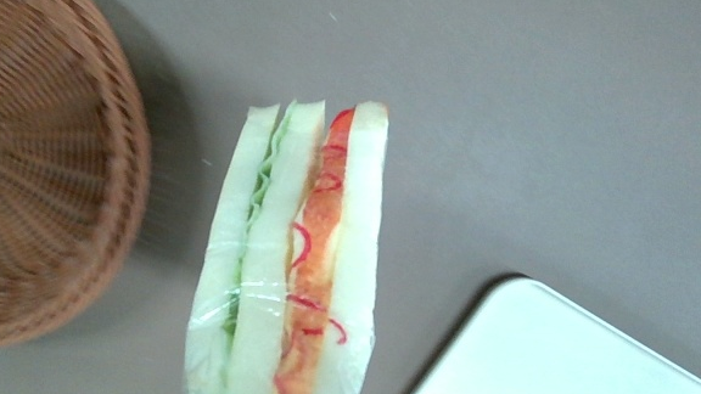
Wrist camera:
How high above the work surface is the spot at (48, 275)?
16 mm

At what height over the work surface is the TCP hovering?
218 mm

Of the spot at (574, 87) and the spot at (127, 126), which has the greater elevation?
the spot at (127, 126)

